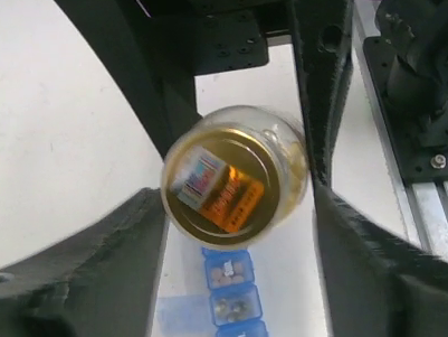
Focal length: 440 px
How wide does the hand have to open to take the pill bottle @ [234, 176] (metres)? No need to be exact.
0.04 m

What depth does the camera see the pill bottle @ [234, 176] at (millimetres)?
134 mm

